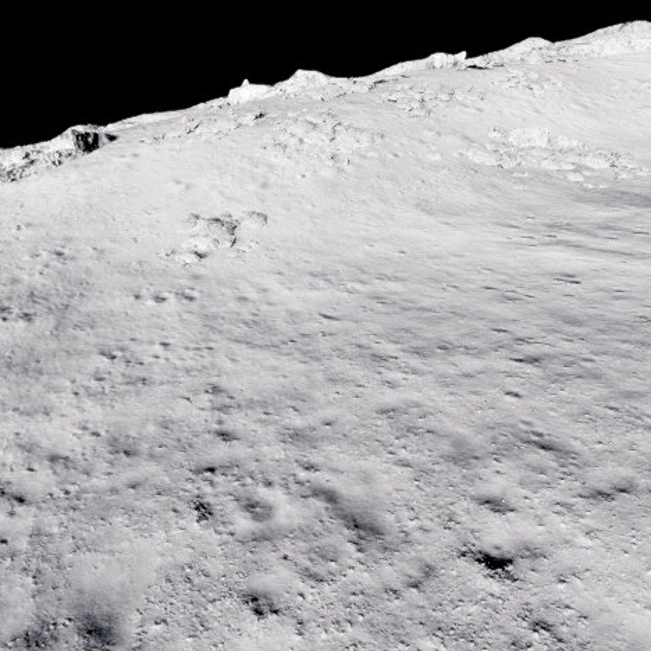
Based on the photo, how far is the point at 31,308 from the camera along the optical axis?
17741 mm

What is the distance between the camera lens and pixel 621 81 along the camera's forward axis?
3813cm

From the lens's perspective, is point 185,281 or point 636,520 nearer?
point 636,520

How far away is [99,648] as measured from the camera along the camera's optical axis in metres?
6.48

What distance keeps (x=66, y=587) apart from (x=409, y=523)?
560 cm

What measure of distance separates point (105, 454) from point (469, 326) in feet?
33.3

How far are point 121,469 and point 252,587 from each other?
4369 mm

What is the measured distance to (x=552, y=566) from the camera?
659 cm

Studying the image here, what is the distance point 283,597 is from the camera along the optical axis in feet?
22.1

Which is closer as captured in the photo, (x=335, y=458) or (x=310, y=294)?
(x=335, y=458)

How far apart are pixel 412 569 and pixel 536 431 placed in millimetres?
4059

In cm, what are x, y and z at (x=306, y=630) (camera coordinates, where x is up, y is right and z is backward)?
(-422, -24, -628)

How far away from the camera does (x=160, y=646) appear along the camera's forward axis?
21.0 feet

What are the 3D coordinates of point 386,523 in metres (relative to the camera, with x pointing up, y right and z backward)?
(-3.38, 1.05, -7.64)

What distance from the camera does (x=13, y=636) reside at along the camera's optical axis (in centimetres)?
682

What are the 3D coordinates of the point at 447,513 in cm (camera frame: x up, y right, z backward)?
(-324, 212, -764)

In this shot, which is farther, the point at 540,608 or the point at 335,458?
the point at 335,458

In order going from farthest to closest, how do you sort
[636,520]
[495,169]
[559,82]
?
1. [559,82]
2. [495,169]
3. [636,520]

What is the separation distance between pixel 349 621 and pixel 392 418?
4.45 metres

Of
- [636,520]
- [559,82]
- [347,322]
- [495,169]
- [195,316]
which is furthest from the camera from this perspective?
[559,82]

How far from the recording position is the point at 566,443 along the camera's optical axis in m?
8.70

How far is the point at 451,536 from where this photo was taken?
23.8 feet

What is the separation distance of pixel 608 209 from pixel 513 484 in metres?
18.9
